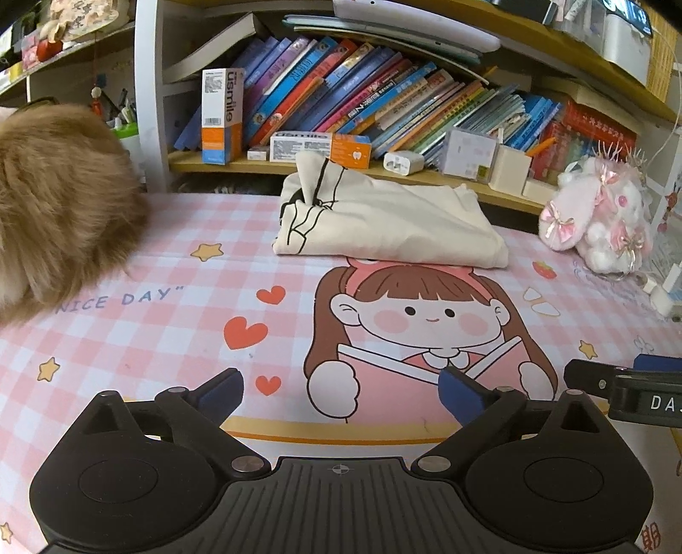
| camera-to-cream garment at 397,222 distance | 11.8 inches. |
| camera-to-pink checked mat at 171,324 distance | 8.9 inches. |
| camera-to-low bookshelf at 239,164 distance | 16.5 inches. |
